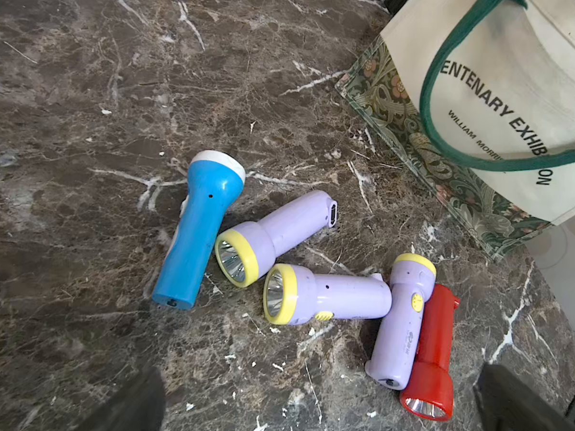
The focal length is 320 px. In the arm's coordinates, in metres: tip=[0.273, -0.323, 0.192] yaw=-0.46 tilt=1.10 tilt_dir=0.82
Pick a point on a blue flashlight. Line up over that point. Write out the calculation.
Blue flashlight: pixel (214, 173)
Where the gripper would land: (193, 403)
Offset right in the picture ≈ -0.024 m, ignoring height (the point only appears right of the landing spot because of the viewpoint)
Offset up in the picture ≈ 0.149 m
Picture right, in the arm's axes = (cos(yaw), sin(yaw)) = (cos(-0.46), sin(-0.46)) = (0.896, -0.444)
Picture up, in the arm's axes = (-sin(yaw), cos(yaw)) = (0.444, 0.896)
Move = offset right × picture right + offset up × picture up = -0.024 × (0.896, -0.444) + 0.149 × (0.444, 0.896) = (0.045, 0.144) m
Target = tip + move = (0.273, -0.323) + (0.045, 0.144) = (0.318, -0.179) m
Distance to move = √(0.045² + 0.144²) = 0.151 m
Already lined up (within 0.02 m)? 0.151 ≥ 0.02, so no
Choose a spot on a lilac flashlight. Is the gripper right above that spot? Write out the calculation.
Lilac flashlight: pixel (412, 281)
Where the gripper would land: (193, 403)
Offset right in the picture ≈ 0.185 m
Offset up in the picture ≈ 0.100 m
Picture right, in the arm's axes = (cos(yaw), sin(yaw)) = (cos(-0.46), sin(-0.46)) = (0.896, -0.444)
Picture up, in the arm's axes = (-sin(yaw), cos(yaw)) = (0.444, 0.896)
Move = offset right × picture right + offset up × picture up = 0.185 × (0.896, -0.444) + 0.100 × (0.444, 0.896) = (0.210, 0.007) m
Target = tip + move = (0.273, -0.323) + (0.210, 0.007) = (0.483, -0.316) m
Distance to move = √(0.210² + 0.007²) = 0.210 m
Lined up (within 0.02 m)? 0.210 ≥ 0.02, so no
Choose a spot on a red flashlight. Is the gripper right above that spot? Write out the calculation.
Red flashlight: pixel (428, 392)
Where the gripper would land: (193, 403)
Offset right in the picture ≈ 0.187 m
Offset up in the picture ≈ 0.008 m
Picture right, in the arm's axes = (cos(yaw), sin(yaw)) = (cos(-0.46), sin(-0.46)) = (0.896, -0.444)
Picture up, in the arm's axes = (-sin(yaw), cos(yaw)) = (0.444, 0.896)
Move = offset right × picture right + offset up × picture up = 0.187 × (0.896, -0.444) + 0.008 × (0.444, 0.896) = (0.171, -0.076) m
Target = tip + move = (0.273, -0.323) + (0.171, -0.076) = (0.444, -0.399) m
Distance to move = √(0.171² + (-0.076)²) = 0.187 m
Lined up (within 0.02 m)? 0.187 ≥ 0.02, so no
